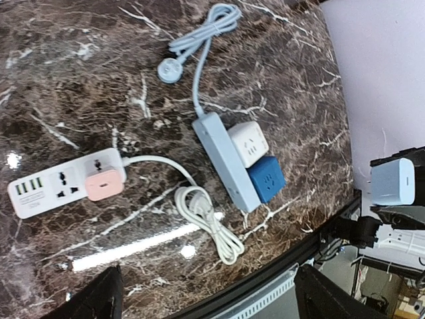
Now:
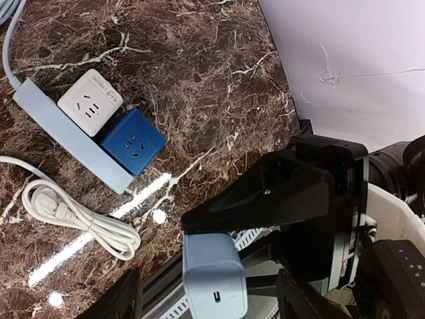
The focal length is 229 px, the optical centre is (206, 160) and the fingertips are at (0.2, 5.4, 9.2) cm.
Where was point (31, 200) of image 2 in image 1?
[192, 199]
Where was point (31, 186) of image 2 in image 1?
[192, 189]
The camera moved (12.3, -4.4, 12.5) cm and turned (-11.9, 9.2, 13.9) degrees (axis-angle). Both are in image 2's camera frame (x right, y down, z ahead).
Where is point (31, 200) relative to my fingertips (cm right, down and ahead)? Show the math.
In image 1: (192, 199)
Lens distortion: too large to triangulate
Estimated depth ≈ 19.2 cm
Right of the camera ≈ -18.8 cm
Down from the camera ≈ 4.3 cm
From the fingertips = (right, down, depth) - fingertips = (-18.8, 4.3, 19.2) - (0.2, 5.4, 9.2) = (-19.0, -1.1, 10.0) cm
Is that point where the fingertips would close? no
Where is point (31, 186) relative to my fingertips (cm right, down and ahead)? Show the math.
In image 1: (192, 189)
Lens distortion: too large to triangulate
Estimated depth ≈ 20.0 cm
Right of the camera ≈ -19.4 cm
Down from the camera ≈ 2.9 cm
From the fingertips = (right, down, depth) - fingertips = (-19.4, 2.9, 20.0) - (0.2, 5.4, 9.2) = (-19.6, -2.5, 10.8) cm
Is that point where the fingertips would close? no
